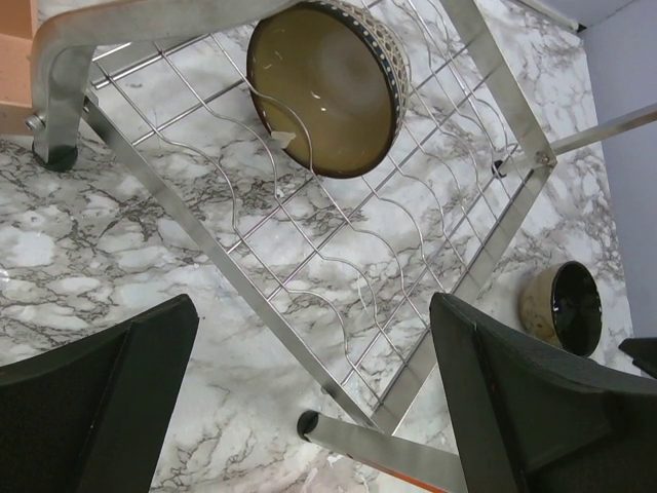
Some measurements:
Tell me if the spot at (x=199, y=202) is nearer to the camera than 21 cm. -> no
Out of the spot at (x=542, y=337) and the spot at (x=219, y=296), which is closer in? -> the spot at (x=219, y=296)
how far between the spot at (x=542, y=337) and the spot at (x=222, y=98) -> 41.5 cm
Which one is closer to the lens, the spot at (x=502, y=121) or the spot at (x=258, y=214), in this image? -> the spot at (x=258, y=214)
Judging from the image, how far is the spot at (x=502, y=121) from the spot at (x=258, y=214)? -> 38.2 cm
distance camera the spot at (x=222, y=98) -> 31.4 cm
